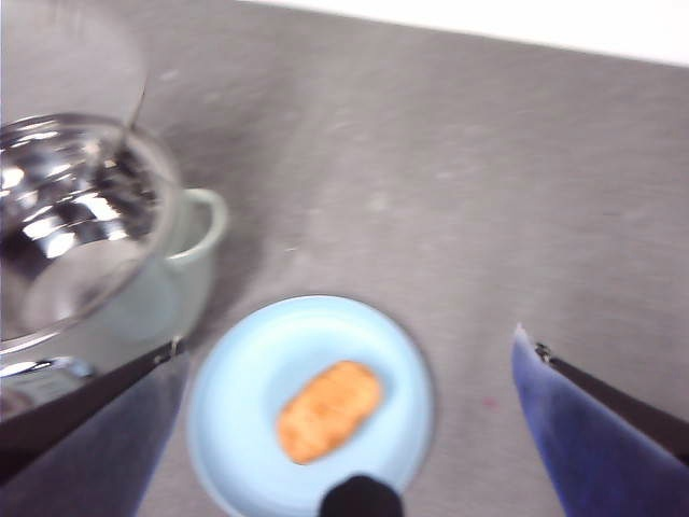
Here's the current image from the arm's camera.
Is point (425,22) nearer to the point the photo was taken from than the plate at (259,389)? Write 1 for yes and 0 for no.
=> 0
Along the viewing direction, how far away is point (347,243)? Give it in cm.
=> 51.8 cm.
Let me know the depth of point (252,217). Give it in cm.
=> 53.9 cm.
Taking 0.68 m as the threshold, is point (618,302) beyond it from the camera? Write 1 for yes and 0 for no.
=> 0
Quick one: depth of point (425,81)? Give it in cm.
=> 65.0 cm.
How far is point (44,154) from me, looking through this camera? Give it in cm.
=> 42.7 cm.
